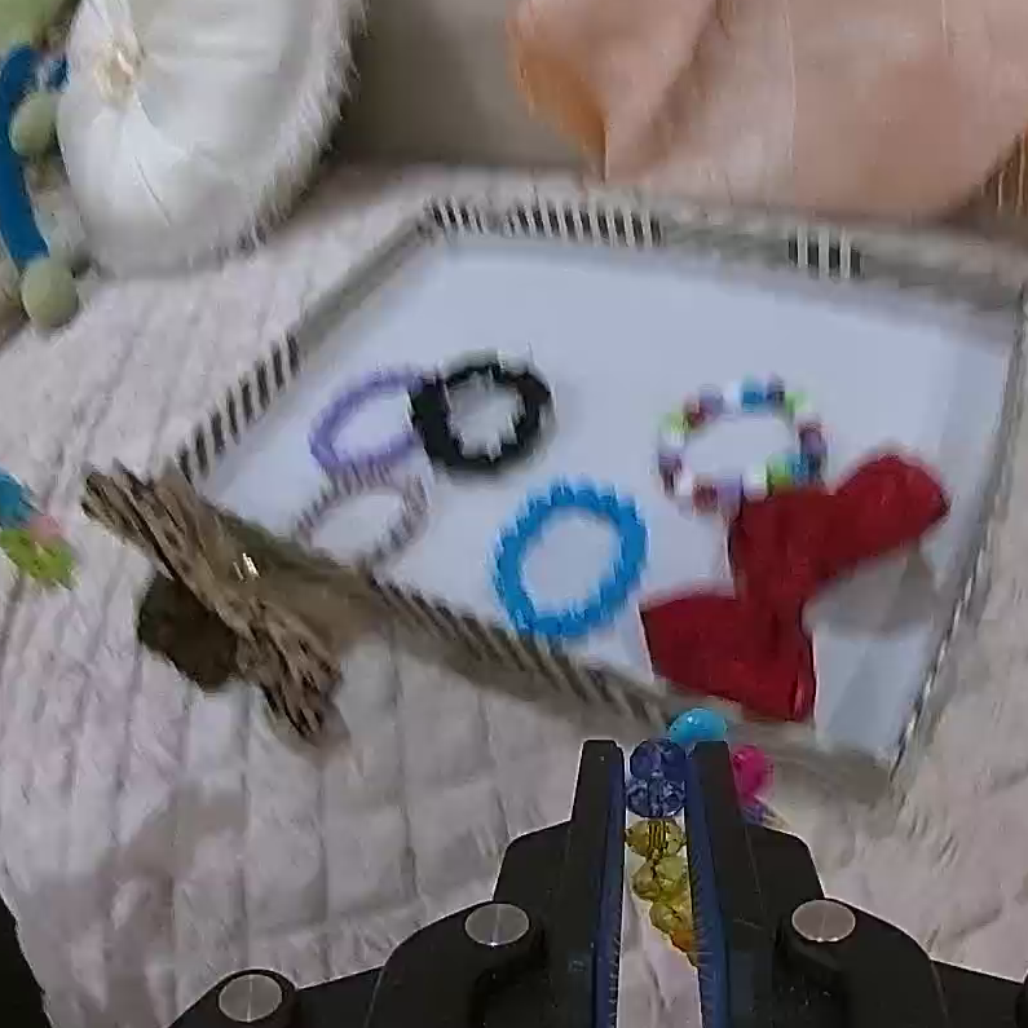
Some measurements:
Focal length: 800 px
Question: To check whether a tray fits between them, you run a ruler from the black scrunchie near x=432, y=397 toward the red bow near x=741, y=642. Which way in the picture does it point, left or right?
A: left
B: right
Answer: B

Question: To slide the black scrunchie near x=432, y=397 horizontally in the image until it touches the red bow near x=741, y=642, which way does the black scrunchie near x=432, y=397 move, right or left?
A: left
B: right
Answer: B

Question: If paint floods the photo upward from the bottom, does the black scrunchie near x=432, y=397 stay clear of it longer than the red bow near x=741, y=642?
A: yes
B: no
Answer: A

Question: If air were blown at the round white cushion near x=216, y=17 from the photo's middle outward, which way would the round white cushion near x=216, y=17 be pushed, left or right?
A: right
B: left
Answer: B

Question: If the image is split into two equal columns numbered 0 and 1 from the right, which holds the round white cushion near x=216, y=17, column 0 or column 1?
A: column 0
B: column 1
Answer: B

